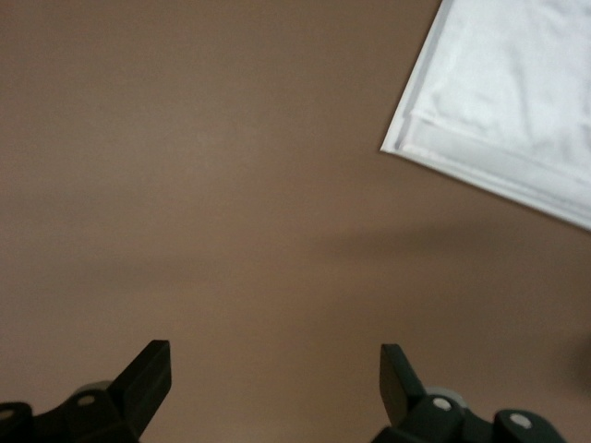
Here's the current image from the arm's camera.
The depth of the surface at x=132, y=243 is 42.5 centimeters.
Looking through the camera, the surface at x=179, y=332 is about 43.7 centimeters away.
The surface at x=12, y=190 and the surface at x=151, y=266 sit about 19.2 centimeters from each other.
The camera is separated from the surface at x=146, y=355 by 13.5 centimeters.
The distance from the surface at x=146, y=355 to the surface at x=179, y=332 is 32.5 centimeters.
The straight-line distance between the surface at x=132, y=243 and the surface at x=319, y=133 is 25.6 centimeters.
